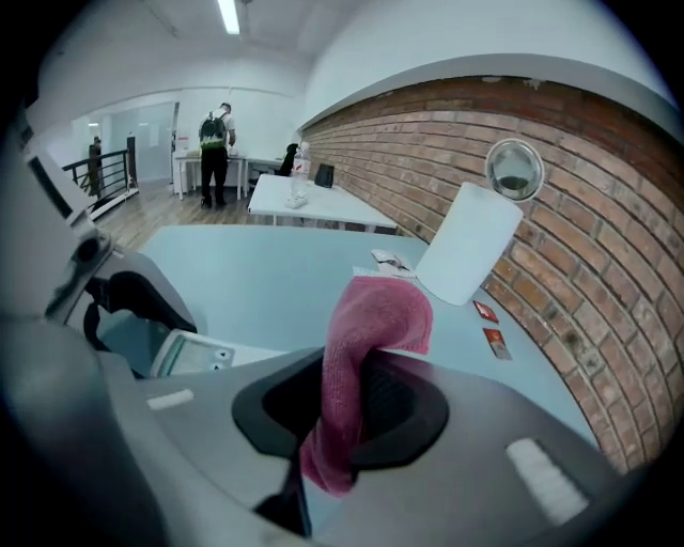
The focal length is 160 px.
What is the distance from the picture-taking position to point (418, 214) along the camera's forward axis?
23.68 inches

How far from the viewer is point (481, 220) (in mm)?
209

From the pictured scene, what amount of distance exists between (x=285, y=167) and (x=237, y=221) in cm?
104.4

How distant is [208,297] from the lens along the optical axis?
0.533 feet

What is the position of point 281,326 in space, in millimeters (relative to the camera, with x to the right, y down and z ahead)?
(-70, 64, 166)

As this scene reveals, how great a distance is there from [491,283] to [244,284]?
1.919 ft

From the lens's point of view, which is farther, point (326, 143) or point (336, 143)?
point (326, 143)

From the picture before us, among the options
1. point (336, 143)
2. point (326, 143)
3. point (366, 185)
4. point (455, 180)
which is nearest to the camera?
point (455, 180)

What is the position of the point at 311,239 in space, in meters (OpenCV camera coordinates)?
(-0.073, -0.063, 0.345)

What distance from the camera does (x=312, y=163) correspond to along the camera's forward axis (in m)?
1.892

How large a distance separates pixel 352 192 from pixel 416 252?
0.773 metres

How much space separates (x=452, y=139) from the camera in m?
0.423

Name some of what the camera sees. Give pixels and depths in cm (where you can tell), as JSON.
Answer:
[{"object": "remote", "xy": [192, 352]}, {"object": "pink cloth", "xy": [370, 331], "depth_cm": 8.9}, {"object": "person", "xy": [217, 150], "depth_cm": 153.0}]

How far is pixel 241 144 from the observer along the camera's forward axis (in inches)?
90.30

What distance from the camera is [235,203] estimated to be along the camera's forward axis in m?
2.229

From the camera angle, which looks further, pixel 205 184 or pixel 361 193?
pixel 205 184

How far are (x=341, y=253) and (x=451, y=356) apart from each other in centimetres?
26.2

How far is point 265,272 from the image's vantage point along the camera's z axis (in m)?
0.227
